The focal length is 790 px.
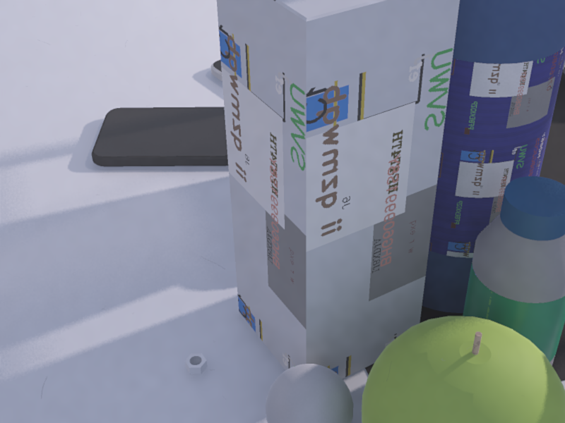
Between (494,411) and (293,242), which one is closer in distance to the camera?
(494,411)

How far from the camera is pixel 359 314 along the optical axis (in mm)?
373

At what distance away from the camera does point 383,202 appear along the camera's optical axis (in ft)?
1.110

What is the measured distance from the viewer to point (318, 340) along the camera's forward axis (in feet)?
1.203

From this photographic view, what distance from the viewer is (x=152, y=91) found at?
637 millimetres

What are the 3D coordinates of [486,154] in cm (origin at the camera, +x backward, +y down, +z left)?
(-36.8, -2.7, -9.5)

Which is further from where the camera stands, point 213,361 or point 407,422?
point 213,361

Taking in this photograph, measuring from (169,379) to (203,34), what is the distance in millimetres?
407

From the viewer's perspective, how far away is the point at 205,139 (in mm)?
563

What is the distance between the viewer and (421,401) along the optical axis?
0.296 m

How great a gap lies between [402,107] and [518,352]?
0.106 m

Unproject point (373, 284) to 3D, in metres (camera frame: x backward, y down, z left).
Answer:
(-0.366, 0.034, -0.043)

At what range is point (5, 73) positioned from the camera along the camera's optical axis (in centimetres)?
66.7

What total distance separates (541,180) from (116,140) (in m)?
0.318

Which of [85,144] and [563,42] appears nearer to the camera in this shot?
[563,42]

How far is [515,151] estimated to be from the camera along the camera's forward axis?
0.370 m

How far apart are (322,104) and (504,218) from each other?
0.108m
